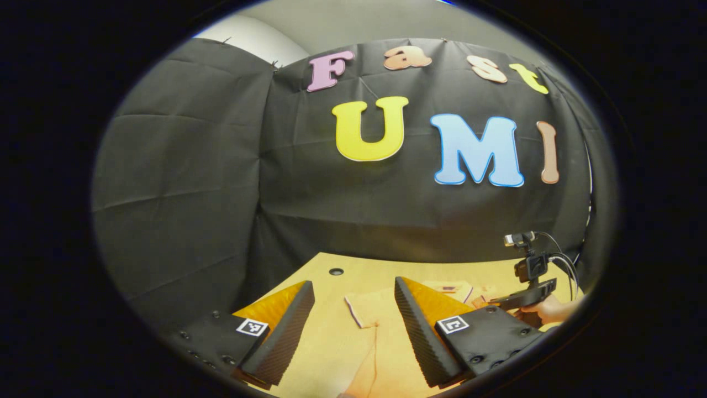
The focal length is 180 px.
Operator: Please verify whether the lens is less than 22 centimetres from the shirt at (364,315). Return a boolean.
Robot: False
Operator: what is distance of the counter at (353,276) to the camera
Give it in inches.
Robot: Somewhere near 24.2 inches.
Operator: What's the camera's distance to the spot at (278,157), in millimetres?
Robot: Roughly 919 millimetres from the viewpoint.
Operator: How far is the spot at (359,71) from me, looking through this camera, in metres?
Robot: 0.757 metres.
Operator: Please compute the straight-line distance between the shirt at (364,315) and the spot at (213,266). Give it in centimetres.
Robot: Approximately 76.8 centimetres.
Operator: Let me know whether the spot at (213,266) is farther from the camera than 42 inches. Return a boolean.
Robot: False
